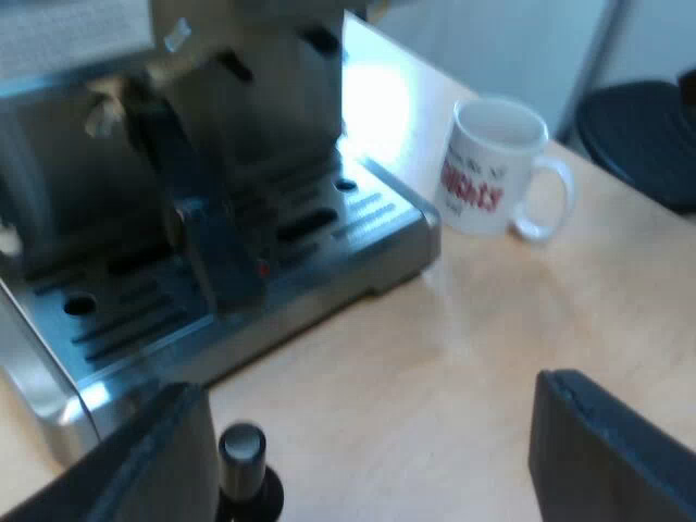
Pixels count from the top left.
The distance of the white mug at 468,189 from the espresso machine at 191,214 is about 0.34 m.
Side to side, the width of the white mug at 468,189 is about 0.10 m.
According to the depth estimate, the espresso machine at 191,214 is 0.27 m from the camera.
